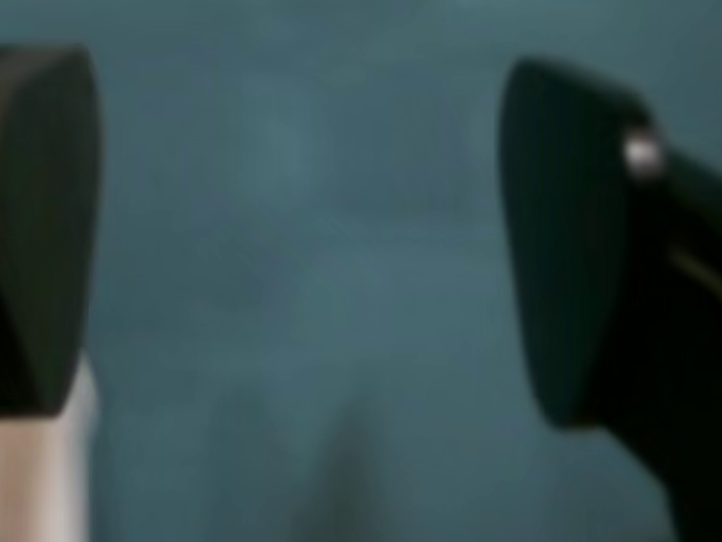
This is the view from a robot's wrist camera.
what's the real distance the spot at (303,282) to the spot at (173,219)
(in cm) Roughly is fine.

3 centimetres

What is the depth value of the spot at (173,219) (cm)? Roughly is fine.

18 centimetres

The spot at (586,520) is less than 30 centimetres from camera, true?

Yes

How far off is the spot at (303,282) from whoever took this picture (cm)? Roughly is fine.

18 centimetres

